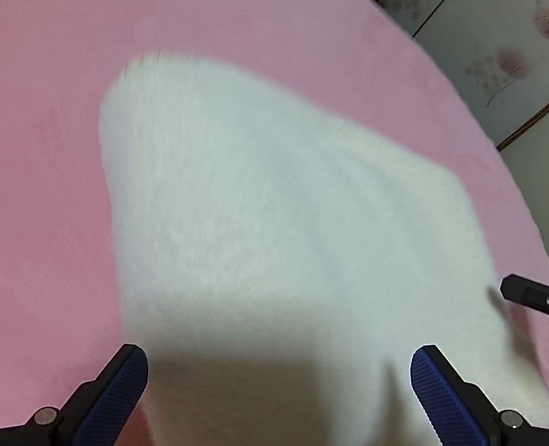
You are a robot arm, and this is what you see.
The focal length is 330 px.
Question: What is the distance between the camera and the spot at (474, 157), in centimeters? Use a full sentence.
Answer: In camera coordinates, the spot at (474, 157) has a depth of 45 centimeters.

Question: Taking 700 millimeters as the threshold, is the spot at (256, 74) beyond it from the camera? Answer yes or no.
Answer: no

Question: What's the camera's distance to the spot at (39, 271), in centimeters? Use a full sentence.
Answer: The z-distance from the camera to the spot at (39, 271) is 15 centimeters.

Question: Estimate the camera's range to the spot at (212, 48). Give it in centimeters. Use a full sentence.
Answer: From where the picture was taken, the spot at (212, 48) is about 33 centimeters away.

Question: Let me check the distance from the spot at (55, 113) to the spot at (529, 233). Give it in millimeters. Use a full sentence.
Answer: Measured point to point, the spot at (55, 113) and the spot at (529, 233) are 653 millimeters apart.

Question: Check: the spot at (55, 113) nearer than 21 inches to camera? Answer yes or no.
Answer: yes

